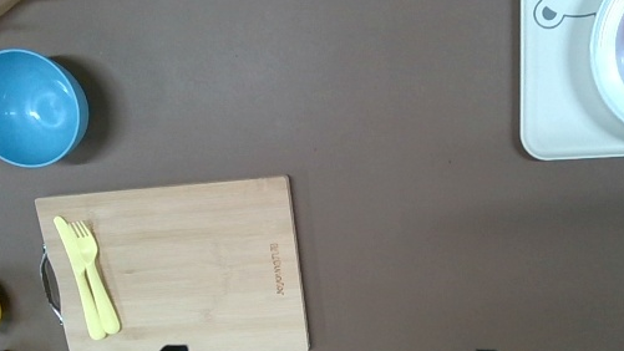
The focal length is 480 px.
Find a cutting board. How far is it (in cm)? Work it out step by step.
Pixel: (199, 269)
Opposite edges: (57, 285), (298, 264)
Apparent span = sqrt((298 - 57)^2 + (285 - 264)^2) = 242 px
Physical span ≈ 32.6 cm
Distance = focal length * physical span / apparent span = 480 * 32.6 / 242 = 64.7 cm
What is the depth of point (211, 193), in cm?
60.5
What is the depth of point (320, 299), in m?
0.640
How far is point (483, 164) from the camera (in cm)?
59.7
